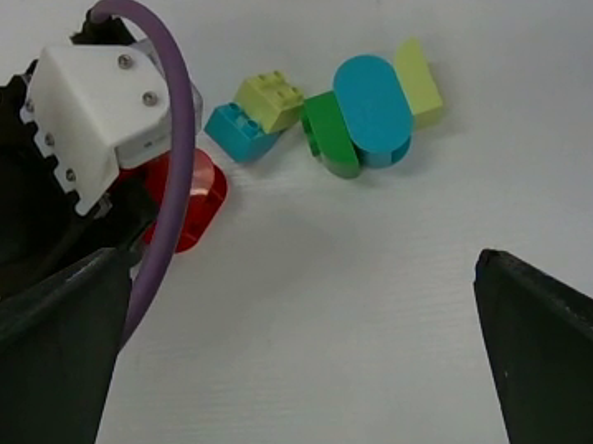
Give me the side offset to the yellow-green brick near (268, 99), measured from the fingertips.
Left 1.9 cm
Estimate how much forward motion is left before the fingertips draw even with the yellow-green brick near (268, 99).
Approximately 20.2 cm
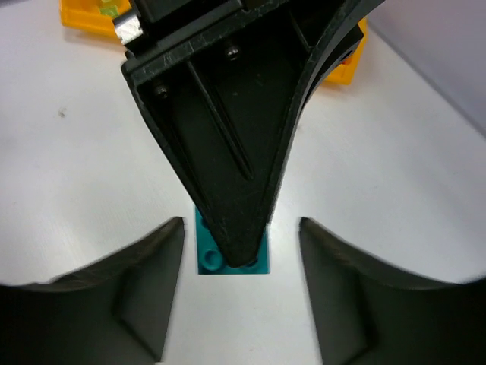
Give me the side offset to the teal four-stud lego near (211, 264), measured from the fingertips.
Left 1.2 cm
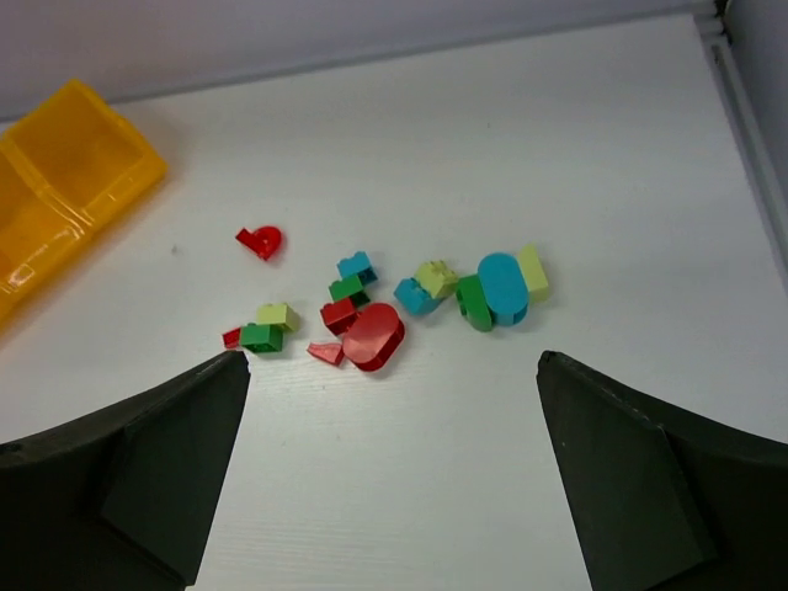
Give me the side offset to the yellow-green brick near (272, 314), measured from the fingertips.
Left 11.6 cm
